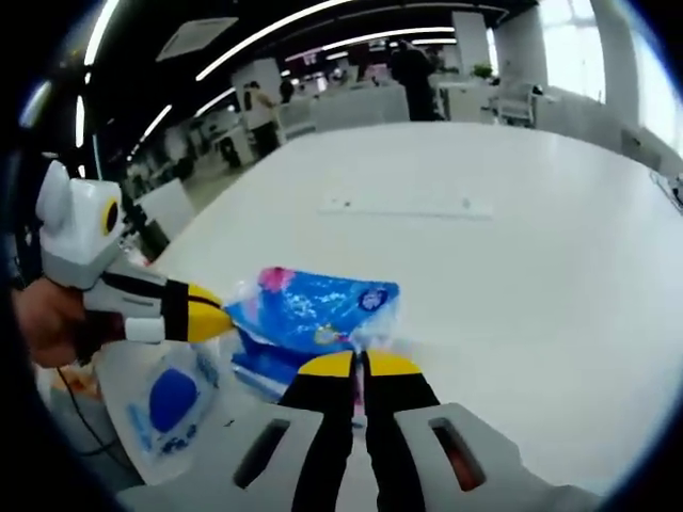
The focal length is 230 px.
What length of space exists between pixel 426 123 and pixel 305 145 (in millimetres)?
458

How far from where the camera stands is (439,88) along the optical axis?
79.21 inches

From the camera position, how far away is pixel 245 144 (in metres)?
3.359

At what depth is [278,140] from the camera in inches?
108.97

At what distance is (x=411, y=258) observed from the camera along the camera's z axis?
0.262 meters

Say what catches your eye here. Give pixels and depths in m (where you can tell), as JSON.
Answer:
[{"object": "power strip", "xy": [404, 205], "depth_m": 0.343}, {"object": "table", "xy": [556, 287]}, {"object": "blue tissue pack", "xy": [316, 308], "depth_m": 0.164}]

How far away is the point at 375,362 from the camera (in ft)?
0.295

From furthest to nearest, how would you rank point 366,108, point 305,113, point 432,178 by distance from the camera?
point 305,113 → point 366,108 → point 432,178

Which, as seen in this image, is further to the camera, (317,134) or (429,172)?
(317,134)

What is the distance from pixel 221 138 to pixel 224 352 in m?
4.428

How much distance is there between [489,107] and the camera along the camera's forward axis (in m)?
2.055

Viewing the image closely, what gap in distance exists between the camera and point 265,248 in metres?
0.350

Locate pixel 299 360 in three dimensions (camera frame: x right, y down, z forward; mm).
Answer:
(-37, 77, 143)

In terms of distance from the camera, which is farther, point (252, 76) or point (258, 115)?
point (252, 76)

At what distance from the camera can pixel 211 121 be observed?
10.569 feet

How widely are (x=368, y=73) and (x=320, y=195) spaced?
3.044 m

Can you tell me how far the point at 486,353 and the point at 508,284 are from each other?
8.5cm

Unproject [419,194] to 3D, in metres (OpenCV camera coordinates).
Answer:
(0.113, -0.092, 0.357)
